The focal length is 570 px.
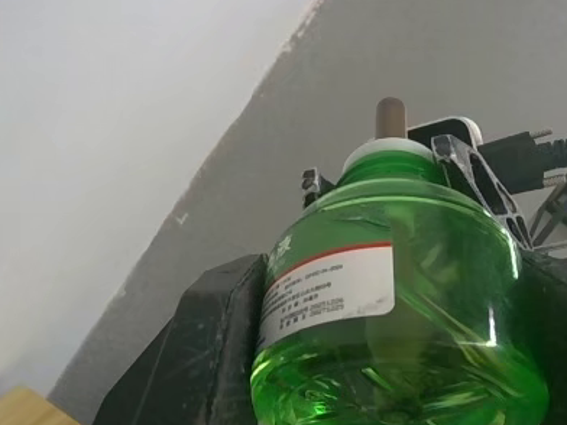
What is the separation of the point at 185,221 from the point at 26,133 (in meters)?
0.40

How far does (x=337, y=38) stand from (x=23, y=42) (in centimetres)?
45.3

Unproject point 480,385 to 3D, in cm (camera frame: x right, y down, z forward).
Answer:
(2.6, 2.3, 7.4)

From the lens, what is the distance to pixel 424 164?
124mm

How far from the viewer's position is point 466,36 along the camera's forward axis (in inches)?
26.14

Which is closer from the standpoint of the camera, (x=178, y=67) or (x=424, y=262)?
(x=424, y=262)

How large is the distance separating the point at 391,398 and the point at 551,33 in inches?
27.33

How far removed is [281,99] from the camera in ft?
2.26

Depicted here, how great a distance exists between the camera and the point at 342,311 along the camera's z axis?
0.07m

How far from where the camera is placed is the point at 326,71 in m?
0.68

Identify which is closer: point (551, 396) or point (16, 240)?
point (551, 396)

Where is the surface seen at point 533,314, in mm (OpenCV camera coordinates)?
(37, 15, 81)

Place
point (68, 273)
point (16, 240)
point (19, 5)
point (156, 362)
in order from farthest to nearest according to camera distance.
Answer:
point (68, 273)
point (16, 240)
point (19, 5)
point (156, 362)

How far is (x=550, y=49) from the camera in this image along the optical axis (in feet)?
2.17

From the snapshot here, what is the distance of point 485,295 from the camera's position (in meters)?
0.08

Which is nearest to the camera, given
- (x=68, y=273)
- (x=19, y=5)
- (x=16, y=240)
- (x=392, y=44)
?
(x=19, y=5)

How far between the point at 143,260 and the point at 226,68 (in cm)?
27.9

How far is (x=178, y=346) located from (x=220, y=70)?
49.5 centimetres

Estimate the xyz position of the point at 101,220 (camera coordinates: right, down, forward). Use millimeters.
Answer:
(-150, 6, 498)

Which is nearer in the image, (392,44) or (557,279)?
(557,279)

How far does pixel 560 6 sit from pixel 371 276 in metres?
0.70

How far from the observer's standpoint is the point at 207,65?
50.2 cm

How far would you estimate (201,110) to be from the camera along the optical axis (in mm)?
567
